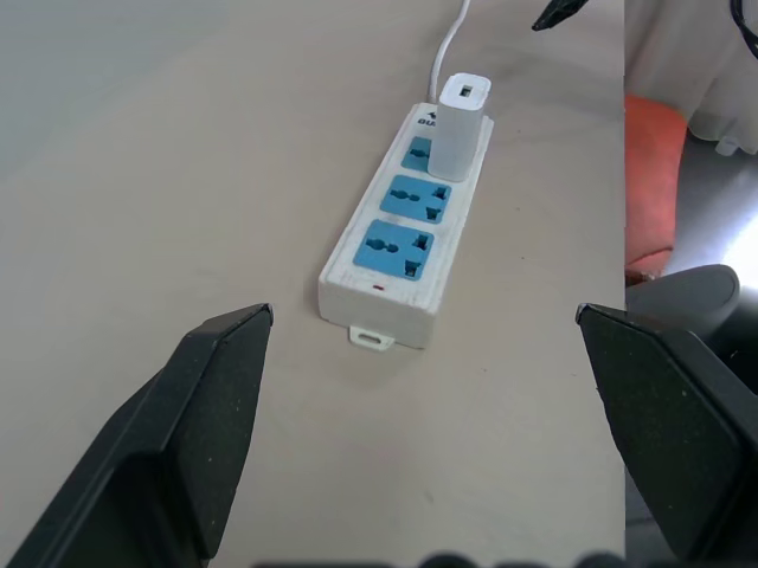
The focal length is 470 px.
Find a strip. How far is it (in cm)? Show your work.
Location: (409, 231)
Edge pixels: (358, 205), (460, 235)
Span in pixels = sqrt((460 - 358)^2 + (235 - 205)^2) = 106 px
True span ≈ 5.5 cm
Depth = focal length * true span / span in pixels = 470 * 5.5 / 106 = 24.4 cm
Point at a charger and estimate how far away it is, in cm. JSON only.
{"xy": [456, 127], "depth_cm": 23.9}
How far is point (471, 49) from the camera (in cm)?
43.0
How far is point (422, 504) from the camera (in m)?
0.184
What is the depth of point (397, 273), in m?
0.217
